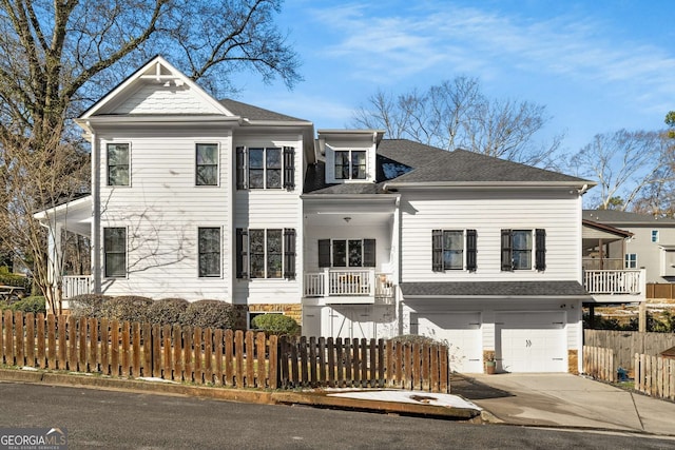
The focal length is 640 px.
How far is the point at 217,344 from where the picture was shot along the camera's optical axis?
41.1ft

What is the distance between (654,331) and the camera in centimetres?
2844

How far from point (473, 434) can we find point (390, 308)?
1228cm

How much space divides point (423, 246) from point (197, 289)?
7800mm

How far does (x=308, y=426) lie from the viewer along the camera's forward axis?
10039 mm

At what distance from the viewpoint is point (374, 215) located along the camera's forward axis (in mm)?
22312

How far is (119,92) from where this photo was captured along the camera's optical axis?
820 inches

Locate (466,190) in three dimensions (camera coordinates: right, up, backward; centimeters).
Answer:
(450, 121, -2242)

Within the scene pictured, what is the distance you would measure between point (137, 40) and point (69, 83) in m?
4.29

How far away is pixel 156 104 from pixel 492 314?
13423 mm

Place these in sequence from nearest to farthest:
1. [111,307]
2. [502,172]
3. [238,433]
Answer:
[238,433], [111,307], [502,172]

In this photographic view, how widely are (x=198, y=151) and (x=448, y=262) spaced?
9345 millimetres

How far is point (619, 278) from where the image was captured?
22.9 m

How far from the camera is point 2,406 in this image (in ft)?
33.0

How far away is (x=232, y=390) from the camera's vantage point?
12.1 metres

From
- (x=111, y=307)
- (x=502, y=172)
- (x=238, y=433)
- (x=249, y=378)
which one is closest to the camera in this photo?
(x=238, y=433)

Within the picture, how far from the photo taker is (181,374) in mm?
12578

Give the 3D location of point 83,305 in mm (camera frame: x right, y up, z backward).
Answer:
(-7767, -2454, -19719)

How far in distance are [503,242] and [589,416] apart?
9658mm

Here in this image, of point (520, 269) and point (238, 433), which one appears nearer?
point (238, 433)

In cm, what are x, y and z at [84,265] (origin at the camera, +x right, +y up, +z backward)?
(-1239, -197, -3158)

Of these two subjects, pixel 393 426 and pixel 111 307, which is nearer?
pixel 393 426

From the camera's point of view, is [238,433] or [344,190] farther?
[344,190]
